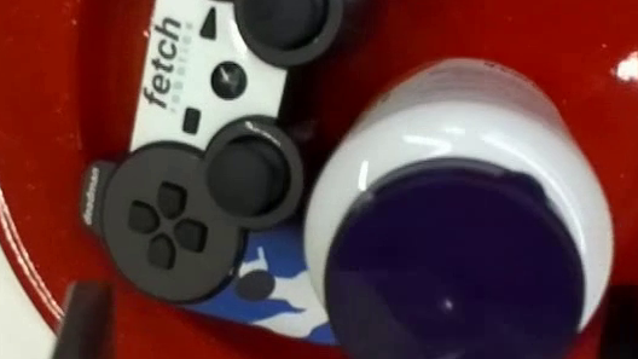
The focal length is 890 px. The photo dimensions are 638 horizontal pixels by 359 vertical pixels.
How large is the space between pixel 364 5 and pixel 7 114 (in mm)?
119

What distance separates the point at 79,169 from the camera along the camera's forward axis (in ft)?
0.93

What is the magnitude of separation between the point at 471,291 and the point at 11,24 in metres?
0.18

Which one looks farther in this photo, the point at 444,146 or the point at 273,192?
the point at 273,192

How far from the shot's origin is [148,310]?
0.964 ft

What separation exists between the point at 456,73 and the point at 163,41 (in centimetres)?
8.1

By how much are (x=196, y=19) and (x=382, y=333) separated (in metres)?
0.11

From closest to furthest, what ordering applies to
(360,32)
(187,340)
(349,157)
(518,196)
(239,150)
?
(518,196), (349,157), (239,150), (360,32), (187,340)

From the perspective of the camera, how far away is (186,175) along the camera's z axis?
25.1 centimetres

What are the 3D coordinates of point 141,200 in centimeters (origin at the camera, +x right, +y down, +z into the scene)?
(-5.1, 0.6, 25.3)

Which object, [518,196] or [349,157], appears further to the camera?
[349,157]

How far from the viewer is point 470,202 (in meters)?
0.17

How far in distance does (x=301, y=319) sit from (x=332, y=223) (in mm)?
93

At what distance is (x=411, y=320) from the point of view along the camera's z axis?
0.574 ft

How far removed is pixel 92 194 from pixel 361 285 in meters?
0.11

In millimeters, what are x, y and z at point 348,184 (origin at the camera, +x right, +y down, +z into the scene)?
(6, 1, 189)

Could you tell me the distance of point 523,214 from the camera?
16.8cm

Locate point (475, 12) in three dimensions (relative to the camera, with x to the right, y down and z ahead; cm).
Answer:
(4.5, -4.9, 27.5)

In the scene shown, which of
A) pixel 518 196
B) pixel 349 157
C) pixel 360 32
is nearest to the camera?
pixel 518 196

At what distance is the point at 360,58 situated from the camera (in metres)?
0.28

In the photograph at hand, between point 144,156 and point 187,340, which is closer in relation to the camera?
point 144,156

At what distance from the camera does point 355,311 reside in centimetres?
17.8

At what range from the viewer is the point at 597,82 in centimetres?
27.5
